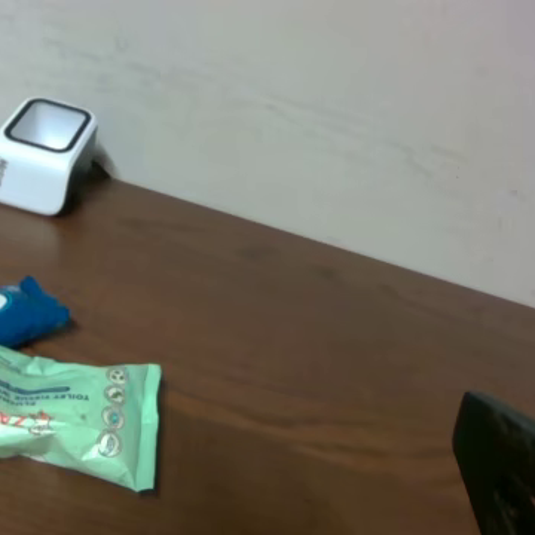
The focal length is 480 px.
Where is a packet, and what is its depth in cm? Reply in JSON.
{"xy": [67, 415], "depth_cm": 25.8}
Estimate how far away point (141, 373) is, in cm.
30.7
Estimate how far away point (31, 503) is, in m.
0.25
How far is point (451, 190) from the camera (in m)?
0.56
